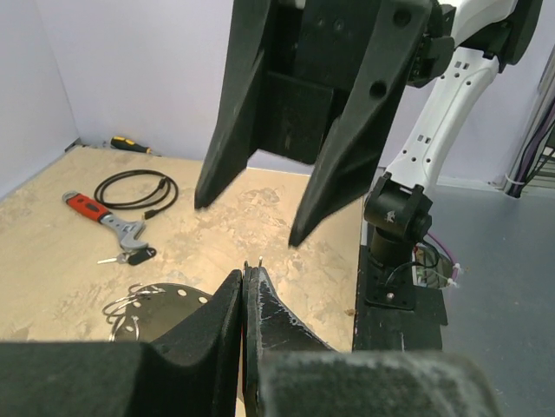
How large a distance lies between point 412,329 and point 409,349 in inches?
1.28

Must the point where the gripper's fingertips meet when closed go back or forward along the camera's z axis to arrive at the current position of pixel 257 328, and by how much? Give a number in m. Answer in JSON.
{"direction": "back", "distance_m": 0.061}

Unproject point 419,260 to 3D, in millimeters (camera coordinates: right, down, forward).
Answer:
(225, 82, 595)

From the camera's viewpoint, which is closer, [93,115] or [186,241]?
[186,241]

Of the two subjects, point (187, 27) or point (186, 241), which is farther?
point (187, 27)

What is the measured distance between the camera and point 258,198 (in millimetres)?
747

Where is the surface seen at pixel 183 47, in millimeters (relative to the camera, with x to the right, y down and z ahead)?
(-197, -335, 773)

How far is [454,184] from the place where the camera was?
2.587 feet

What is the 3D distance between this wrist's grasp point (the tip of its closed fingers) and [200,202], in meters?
0.04

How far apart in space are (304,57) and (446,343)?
434 mm

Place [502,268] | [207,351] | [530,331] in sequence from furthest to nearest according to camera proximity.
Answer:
[502,268]
[530,331]
[207,351]

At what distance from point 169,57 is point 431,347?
2.396 feet

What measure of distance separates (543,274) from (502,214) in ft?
0.51

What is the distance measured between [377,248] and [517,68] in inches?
16.56

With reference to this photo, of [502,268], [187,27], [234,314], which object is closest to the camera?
[234,314]

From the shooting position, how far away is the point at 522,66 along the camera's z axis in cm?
65.6

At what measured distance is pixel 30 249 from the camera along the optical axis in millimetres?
616

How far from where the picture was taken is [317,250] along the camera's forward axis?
2.067ft

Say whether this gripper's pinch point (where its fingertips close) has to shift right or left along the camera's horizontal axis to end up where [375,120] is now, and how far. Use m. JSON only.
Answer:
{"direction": "right", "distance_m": 0.058}

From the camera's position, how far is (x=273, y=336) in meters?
0.08

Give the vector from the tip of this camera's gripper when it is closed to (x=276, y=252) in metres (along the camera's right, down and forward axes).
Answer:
(0.009, 0.048, 0.478)

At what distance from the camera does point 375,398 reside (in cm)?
3.1

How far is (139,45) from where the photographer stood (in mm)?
794

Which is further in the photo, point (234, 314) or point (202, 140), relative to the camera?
point (202, 140)

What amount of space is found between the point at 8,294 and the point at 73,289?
94 mm

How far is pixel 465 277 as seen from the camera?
577 mm

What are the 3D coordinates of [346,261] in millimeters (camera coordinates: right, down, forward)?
(112, 87, 609)
